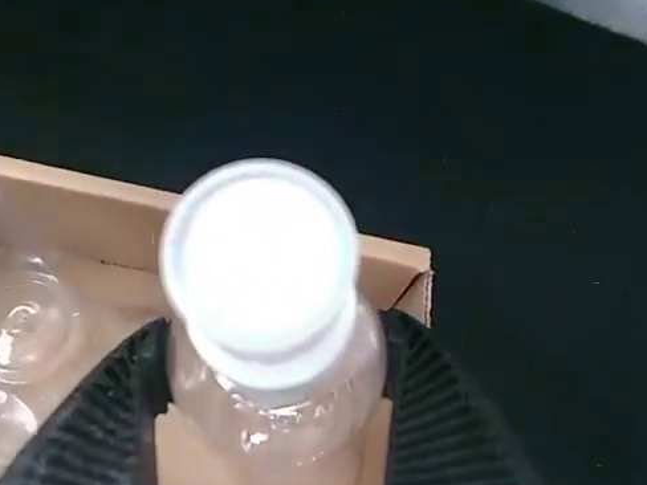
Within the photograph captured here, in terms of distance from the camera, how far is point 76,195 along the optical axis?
0.16 metres

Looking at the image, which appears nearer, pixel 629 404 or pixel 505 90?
pixel 629 404

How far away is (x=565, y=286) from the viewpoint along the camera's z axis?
223mm

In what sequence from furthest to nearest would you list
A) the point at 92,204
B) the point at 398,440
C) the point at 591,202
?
the point at 591,202 > the point at 92,204 > the point at 398,440

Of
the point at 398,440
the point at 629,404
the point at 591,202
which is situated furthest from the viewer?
the point at 591,202

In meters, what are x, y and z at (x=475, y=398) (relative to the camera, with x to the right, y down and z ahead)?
(0.026, 0.027, 0.106)

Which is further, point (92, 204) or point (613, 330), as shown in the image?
point (613, 330)

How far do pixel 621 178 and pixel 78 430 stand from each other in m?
0.22

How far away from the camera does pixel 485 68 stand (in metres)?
0.26

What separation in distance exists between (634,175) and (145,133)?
0.19 m

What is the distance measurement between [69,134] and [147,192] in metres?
0.08

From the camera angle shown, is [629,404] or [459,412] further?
[629,404]

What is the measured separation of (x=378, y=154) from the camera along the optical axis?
0.772ft

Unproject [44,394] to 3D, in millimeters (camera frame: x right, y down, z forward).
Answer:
(-88, 48, 185)

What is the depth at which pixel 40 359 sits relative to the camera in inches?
7.37

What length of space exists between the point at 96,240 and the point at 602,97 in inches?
8.21

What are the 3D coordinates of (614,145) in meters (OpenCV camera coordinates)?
(0.116, -0.039, 0.250)

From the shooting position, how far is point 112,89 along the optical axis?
232 mm

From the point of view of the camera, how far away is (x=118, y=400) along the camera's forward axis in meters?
0.10

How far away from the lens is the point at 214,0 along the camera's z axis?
0.833 feet

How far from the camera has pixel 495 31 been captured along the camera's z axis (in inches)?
10.47

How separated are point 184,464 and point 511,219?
145 millimetres

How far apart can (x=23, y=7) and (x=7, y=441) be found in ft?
0.56
